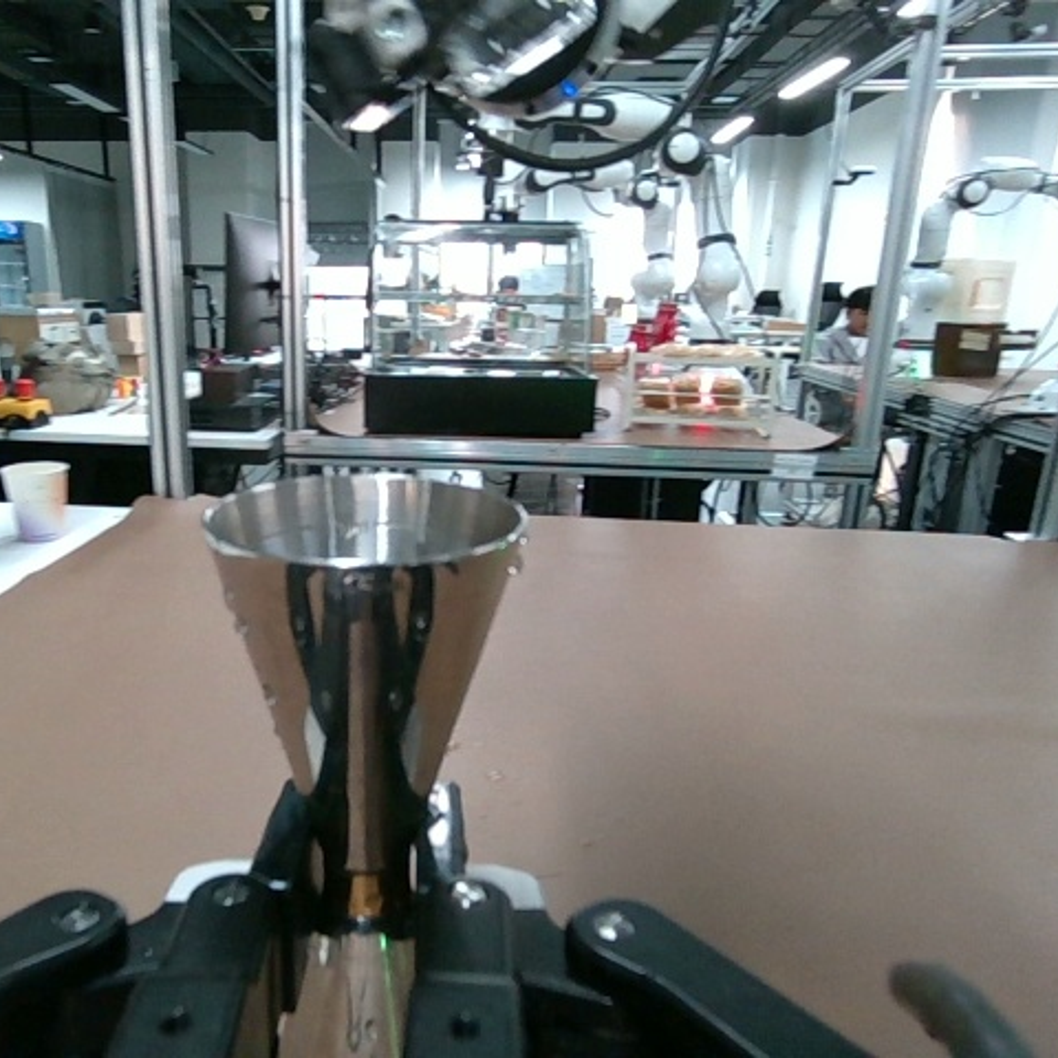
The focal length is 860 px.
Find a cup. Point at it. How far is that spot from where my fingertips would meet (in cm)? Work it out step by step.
Where the fingertips would meet: at (369, 861), depth ≈ 16.4 cm
Cup: at (36, 486), depth ≈ 103.0 cm
Ahead = object depth - fingertip depth = 103.0 - 16.4 = 86.6 cm
Right of the fingertips ≈ -45.8 cm
Down from the fingertips ≈ -12.6 cm
Distance = √(ahead² + right² + down²) = √(86.6² + (-45.8)² + (-12.6)²) = 98.8 cm
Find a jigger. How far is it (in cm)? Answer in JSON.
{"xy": [360, 578], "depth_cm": 10.0}
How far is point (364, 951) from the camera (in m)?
0.128
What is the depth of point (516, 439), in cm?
176.8
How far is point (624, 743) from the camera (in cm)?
57.9
